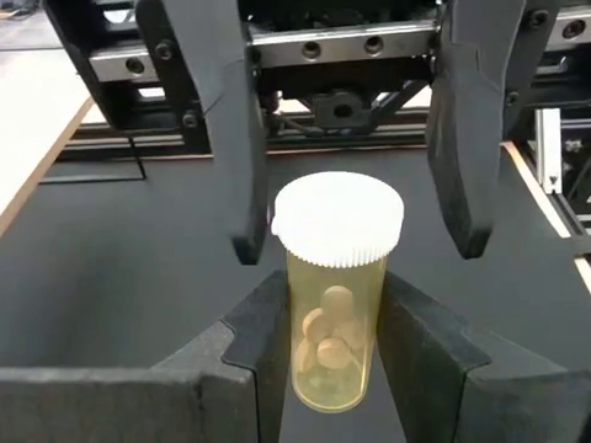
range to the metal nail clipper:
Not found.
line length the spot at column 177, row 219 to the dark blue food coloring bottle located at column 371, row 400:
Not in view.
